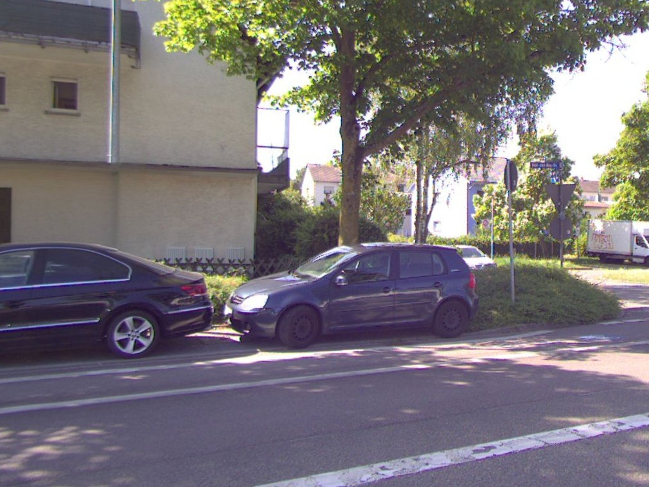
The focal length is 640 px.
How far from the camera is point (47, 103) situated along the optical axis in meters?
18.0

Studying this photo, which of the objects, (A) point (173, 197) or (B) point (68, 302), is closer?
(B) point (68, 302)

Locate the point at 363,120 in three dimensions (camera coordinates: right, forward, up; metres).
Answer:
(0.83, 13.28, 2.47)

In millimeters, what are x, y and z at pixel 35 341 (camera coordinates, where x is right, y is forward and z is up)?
(-3430, 8493, -1138)

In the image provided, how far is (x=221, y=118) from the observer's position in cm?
1880

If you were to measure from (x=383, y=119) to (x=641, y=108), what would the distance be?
57.0 ft

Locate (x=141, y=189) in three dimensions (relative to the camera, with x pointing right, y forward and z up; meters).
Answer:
(-4.85, 18.43, 1.42)

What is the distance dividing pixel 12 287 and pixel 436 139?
13.1 metres

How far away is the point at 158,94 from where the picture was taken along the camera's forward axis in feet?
60.5

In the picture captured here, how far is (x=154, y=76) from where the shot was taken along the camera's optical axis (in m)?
18.4

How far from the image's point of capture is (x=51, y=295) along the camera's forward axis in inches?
338

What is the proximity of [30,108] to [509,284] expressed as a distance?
1311 centimetres

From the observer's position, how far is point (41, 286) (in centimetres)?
852

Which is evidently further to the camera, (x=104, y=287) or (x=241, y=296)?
(x=241, y=296)

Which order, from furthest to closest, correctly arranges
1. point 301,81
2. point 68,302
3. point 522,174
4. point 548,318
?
point 522,174 → point 301,81 → point 548,318 → point 68,302

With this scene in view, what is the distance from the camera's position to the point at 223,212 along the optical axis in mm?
18877

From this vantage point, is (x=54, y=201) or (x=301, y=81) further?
(x=54, y=201)

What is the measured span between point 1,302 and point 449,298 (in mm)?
6156

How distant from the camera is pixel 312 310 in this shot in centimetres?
959

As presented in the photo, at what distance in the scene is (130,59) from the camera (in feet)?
59.2

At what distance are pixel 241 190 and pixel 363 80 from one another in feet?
21.7

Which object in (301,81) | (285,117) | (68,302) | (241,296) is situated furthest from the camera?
(285,117)

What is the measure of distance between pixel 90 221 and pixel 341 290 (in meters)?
10.6
